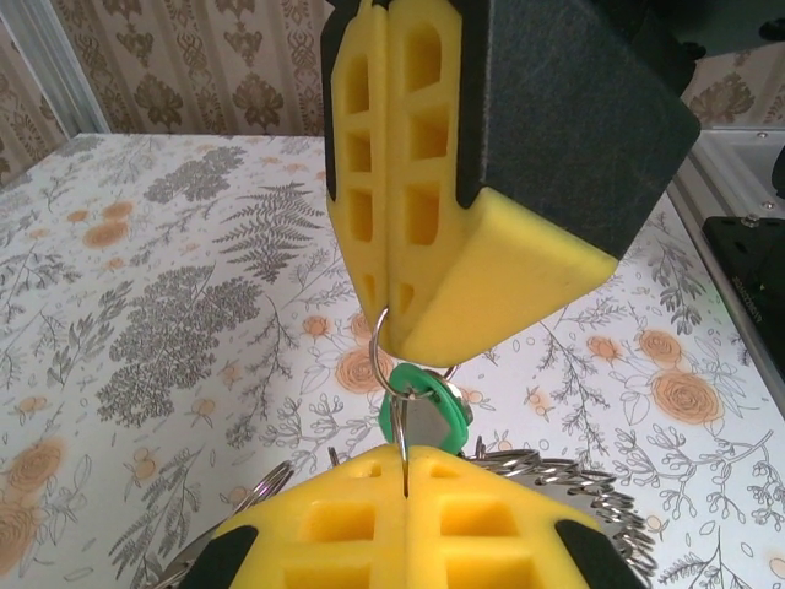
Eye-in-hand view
<question>Distance, please: fingertips to the green key tag. Answer in a sentence.</question>
<answer>Distance is 1.6 cm.</answer>
